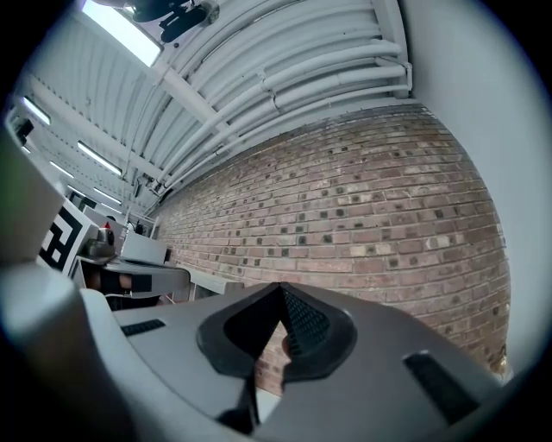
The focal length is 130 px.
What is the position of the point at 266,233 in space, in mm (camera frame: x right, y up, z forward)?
(-68, -77, 700)

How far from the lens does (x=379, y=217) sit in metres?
0.46

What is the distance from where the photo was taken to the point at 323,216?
23.03 inches

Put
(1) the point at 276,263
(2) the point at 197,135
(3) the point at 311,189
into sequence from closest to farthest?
1. (1) the point at 276,263
2. (3) the point at 311,189
3. (2) the point at 197,135

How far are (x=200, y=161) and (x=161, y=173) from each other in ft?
2.75

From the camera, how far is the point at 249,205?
856mm

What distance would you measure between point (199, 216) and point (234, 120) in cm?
107.7

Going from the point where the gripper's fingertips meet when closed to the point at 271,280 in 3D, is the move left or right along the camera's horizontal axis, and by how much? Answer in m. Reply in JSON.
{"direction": "left", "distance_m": 0.032}

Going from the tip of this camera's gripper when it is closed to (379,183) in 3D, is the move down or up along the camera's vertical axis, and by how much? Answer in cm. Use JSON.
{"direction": "up", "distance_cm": 21.9}

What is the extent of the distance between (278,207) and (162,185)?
7.727ft

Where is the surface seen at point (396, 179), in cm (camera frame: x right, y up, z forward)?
(54.0, 18.2, 46.8)

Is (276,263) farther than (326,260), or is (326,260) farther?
(276,263)

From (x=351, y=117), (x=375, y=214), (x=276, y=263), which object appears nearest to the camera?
(x=375, y=214)

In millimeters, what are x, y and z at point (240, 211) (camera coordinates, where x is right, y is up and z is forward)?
(-271, 51, 876)

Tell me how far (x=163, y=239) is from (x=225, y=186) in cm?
145.0

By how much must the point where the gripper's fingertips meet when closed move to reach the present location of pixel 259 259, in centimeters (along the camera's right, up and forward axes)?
(-9.9, -15.8, 55.5)

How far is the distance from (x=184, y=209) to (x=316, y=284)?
174.8 cm

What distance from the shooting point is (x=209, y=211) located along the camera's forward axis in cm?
110.1

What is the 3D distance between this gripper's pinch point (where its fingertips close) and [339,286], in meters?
0.46

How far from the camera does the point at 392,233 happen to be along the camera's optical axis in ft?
1.36

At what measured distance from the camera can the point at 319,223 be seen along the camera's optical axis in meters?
0.58

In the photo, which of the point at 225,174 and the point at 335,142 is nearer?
the point at 335,142

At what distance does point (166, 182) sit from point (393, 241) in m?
2.77

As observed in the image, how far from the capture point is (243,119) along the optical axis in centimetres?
89.1

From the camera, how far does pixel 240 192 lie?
0.97 meters

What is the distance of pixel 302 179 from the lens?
0.72 metres

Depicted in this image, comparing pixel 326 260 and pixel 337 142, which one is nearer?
pixel 326 260
